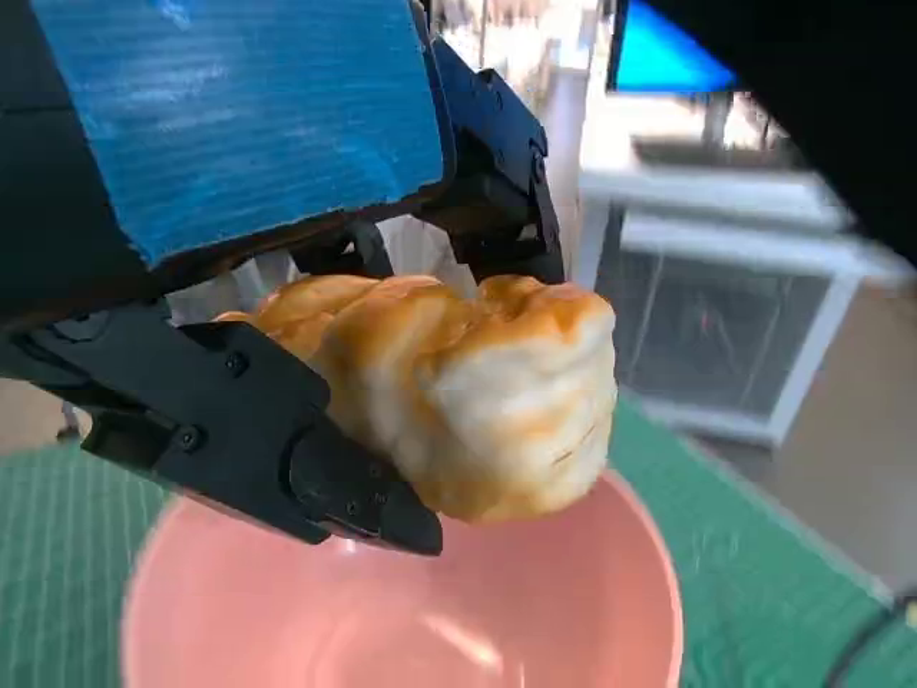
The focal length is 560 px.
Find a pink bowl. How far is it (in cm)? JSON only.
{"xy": [562, 601], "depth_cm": 25.9}
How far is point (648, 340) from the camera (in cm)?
115.6
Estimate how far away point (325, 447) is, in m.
0.095
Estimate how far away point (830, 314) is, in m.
1.078
